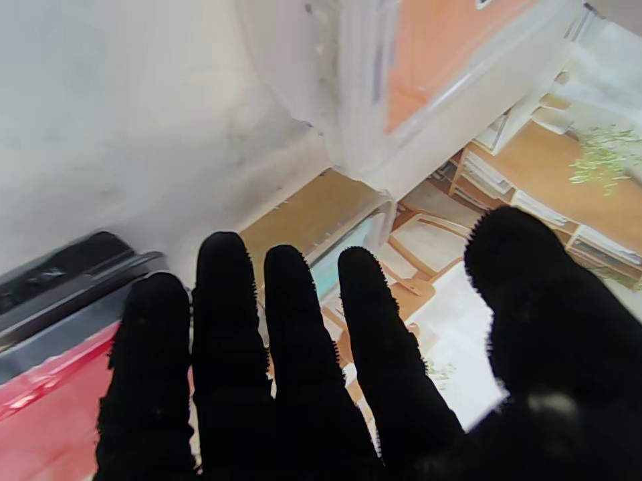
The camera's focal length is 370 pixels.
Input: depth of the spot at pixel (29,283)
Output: 168 millimeters
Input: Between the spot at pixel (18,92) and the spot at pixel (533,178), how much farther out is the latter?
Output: 563 millimeters
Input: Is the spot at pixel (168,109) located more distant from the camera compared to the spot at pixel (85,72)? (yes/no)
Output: yes
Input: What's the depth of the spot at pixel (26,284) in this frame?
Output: 168 millimeters
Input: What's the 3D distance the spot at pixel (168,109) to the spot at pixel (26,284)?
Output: 99 millimeters
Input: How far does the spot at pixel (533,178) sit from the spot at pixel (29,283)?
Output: 776 millimeters
